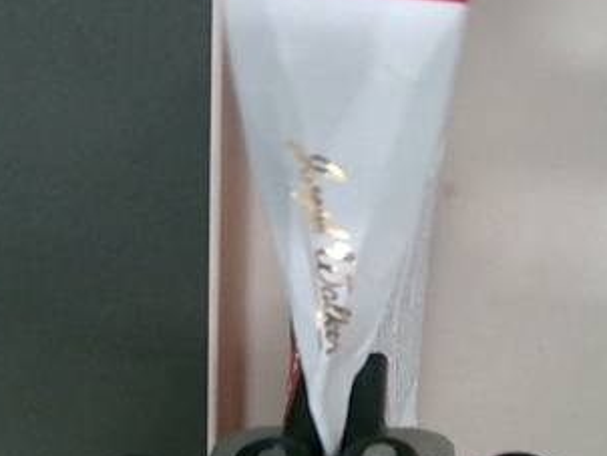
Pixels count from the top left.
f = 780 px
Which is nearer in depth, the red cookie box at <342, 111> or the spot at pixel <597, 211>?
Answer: red cookie box at <342, 111>
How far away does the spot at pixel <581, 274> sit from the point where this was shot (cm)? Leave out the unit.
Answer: 23.5
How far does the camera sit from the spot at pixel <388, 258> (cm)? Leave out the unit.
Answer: 13.0
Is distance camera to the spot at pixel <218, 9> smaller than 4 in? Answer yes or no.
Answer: no
